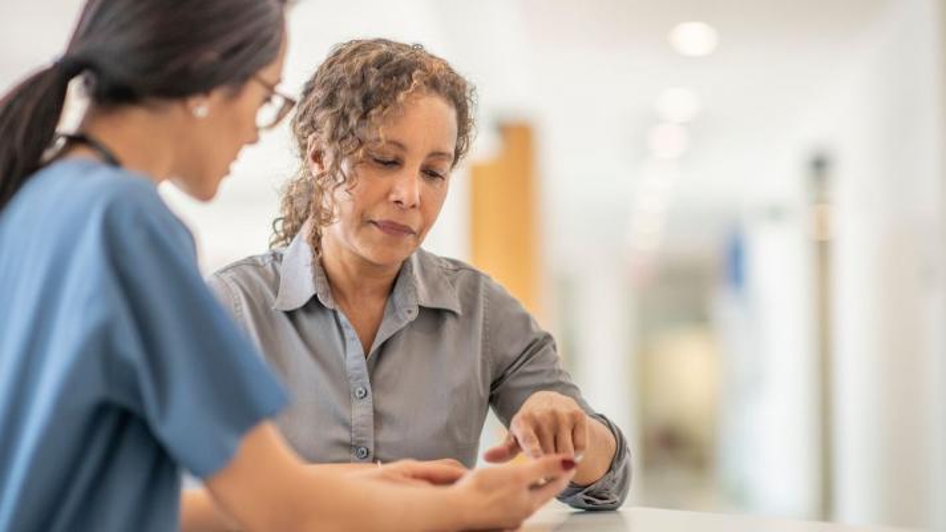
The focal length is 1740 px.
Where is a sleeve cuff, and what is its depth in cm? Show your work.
Pixel: (606, 483)
Edge pixels: (587, 508), (625, 439)
Apparent span = sqrt((625 - 587)**2 + (508 - 439)**2) = 79 px
True span ~ 8.0 cm
Depth = focal length * true span / apparent span = 1740 * 8.0 / 79 = 176.2 cm
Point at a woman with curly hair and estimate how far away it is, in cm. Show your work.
Pixel: (400, 298)
Edge pixels: (308, 83), (575, 506)
Apparent span = sqrt((575 - 308)**2 + (506 - 83)**2) = 500 px
True span ~ 53.1 cm
Depth = focal length * true span / apparent span = 1740 * 53.1 / 500 = 184.8 cm
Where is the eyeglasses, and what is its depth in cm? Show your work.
Pixel: (273, 107)
Edge pixels: (270, 83), (273, 127)
Apparent span = sqrt((273 - 270)**2 + (127 - 83)**2) = 44 px
True span ~ 4.0 cm
Depth = focal length * true span / apparent span = 1740 * 4.0 / 44 = 158.2 cm
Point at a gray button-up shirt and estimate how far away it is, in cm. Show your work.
Pixel: (404, 363)
Edge pixels: (209, 283), (623, 439)
Apparent span = sqrt((623 - 209)**2 + (439 - 283)**2) = 442 px
True span ~ 47.0 cm
Depth = focal length * true span / apparent span = 1740 * 47.0 / 442 = 185.0 cm
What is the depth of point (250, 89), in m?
1.473
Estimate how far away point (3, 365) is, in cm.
136.1
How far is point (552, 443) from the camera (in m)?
1.696
